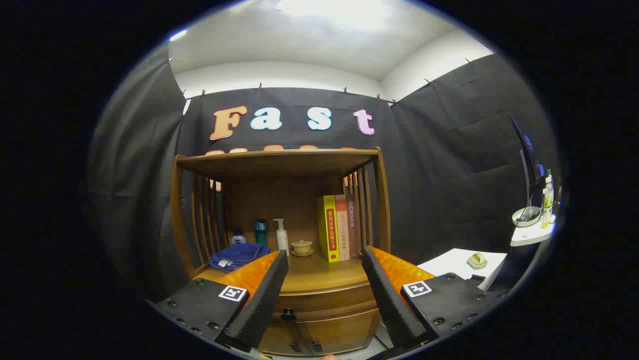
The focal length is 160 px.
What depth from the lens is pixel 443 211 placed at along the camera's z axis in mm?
1262

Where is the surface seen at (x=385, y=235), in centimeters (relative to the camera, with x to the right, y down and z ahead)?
(16.7, 15.3, 41.0)

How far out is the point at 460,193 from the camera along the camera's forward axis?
110.1cm

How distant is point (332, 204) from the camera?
0.619 m

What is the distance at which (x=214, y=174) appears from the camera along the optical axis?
54.3cm

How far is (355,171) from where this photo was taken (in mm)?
681

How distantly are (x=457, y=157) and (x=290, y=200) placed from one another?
1.500 meters

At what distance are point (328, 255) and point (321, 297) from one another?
0.240 meters

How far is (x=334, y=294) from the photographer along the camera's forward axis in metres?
0.366

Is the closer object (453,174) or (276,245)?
(276,245)

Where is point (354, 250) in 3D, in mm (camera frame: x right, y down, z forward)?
(123, 297, 609)

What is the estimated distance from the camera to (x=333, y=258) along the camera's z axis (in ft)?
1.943

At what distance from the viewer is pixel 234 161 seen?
1.422 ft

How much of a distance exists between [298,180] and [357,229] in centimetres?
40.5

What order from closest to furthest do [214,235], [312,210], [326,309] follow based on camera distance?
[326,309] < [214,235] < [312,210]

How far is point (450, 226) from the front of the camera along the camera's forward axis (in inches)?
46.17

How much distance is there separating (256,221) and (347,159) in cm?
50.9

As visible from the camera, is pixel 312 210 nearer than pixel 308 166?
No

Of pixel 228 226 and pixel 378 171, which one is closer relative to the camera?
pixel 378 171

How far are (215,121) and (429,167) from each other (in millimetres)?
2088

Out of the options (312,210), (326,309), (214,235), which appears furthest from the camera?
(312,210)

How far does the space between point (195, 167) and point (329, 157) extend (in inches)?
17.62

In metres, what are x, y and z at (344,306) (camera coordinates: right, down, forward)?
(0.060, 0.415, 0.365)
